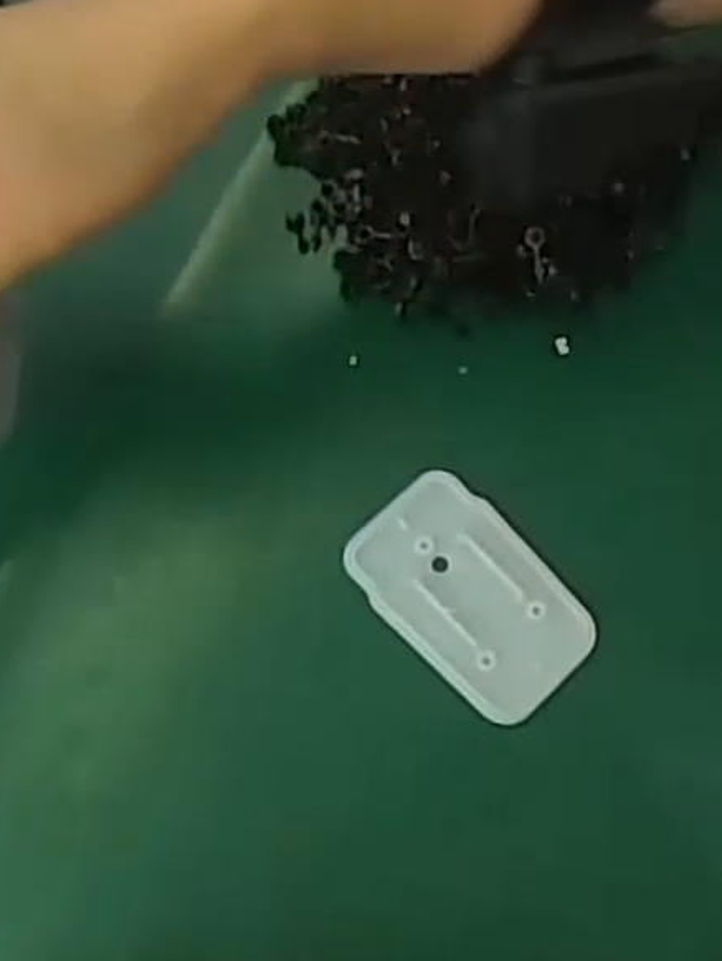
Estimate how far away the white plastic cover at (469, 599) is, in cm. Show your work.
Endpoints: (380, 510), (558, 688)
Physical size ≈ 7.4 cm
Size in pixels = sqrt((558 - 380)^2 + (688 - 510)^2) = 252 px
Focal length ≈ 1140 px
Distance from the camera = focal length * physical size / size in pixels = 1140 * 7.4 / 252 = 33.5 cm
